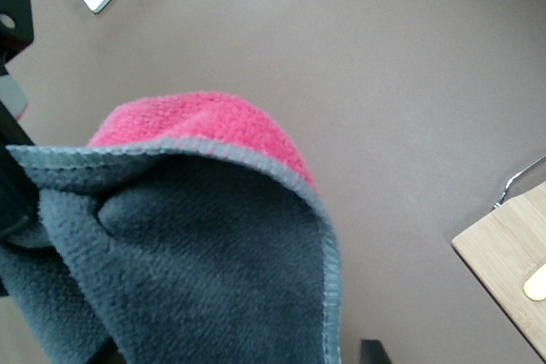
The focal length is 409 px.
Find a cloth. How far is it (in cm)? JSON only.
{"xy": [221, 261], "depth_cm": 13.7}
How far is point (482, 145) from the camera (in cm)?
48.0
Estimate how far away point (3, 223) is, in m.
0.12
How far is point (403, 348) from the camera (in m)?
0.47
